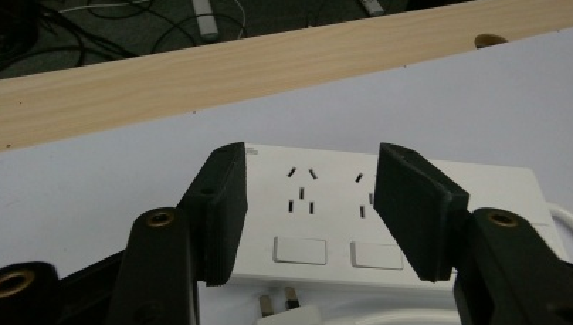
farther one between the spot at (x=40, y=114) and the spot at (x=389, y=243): the spot at (x=40, y=114)
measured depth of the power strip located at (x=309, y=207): 19 cm
